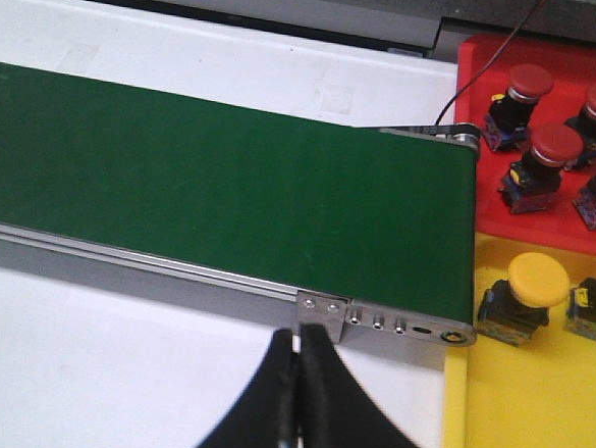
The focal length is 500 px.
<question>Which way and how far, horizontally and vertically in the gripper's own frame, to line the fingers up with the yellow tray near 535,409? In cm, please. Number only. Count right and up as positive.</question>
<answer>(16.0, -16.6)</answer>
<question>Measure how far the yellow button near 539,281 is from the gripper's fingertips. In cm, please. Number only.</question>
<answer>24.9</answer>
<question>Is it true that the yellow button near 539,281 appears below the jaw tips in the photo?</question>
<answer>no</answer>
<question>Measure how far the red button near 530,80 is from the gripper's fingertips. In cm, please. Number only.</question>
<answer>39.3</answer>
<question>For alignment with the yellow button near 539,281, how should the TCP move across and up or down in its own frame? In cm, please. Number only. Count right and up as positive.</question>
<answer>(14.8, -7.0)</answer>
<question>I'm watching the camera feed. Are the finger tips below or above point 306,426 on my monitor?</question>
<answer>above</answer>
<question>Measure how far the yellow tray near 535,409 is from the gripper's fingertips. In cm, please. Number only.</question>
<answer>29.6</answer>
